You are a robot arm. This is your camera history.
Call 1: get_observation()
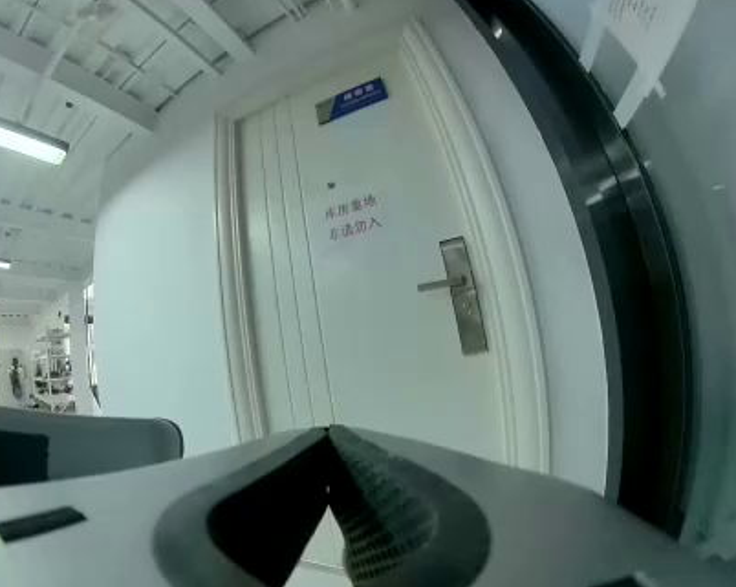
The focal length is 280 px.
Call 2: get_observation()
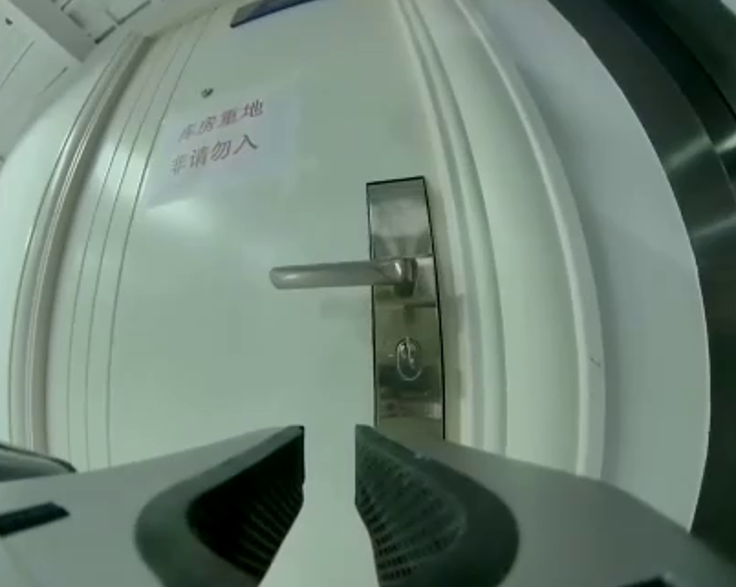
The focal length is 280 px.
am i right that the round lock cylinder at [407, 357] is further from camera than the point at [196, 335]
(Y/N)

N.

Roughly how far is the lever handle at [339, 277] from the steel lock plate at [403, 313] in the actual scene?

Approximately 0.076 m.

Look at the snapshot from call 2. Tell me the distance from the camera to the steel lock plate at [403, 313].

Around 0.279 m.

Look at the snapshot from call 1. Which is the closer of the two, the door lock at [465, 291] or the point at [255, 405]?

The door lock at [465, 291] is nearer the lens.

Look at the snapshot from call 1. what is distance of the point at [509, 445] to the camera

Approximately 0.673 m.

